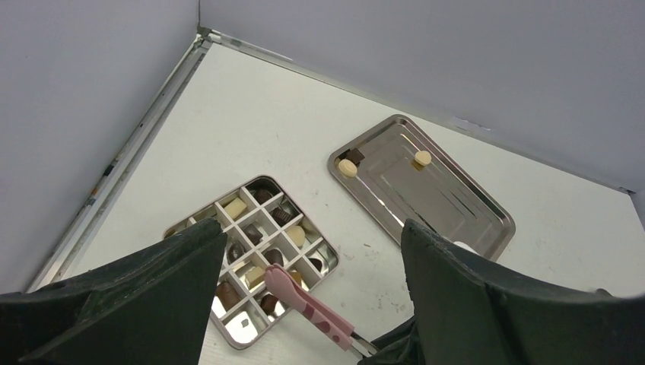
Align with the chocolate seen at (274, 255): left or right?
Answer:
Left
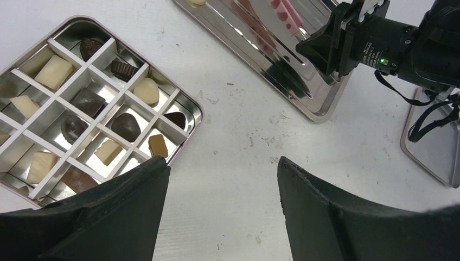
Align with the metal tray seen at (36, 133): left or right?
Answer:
Left
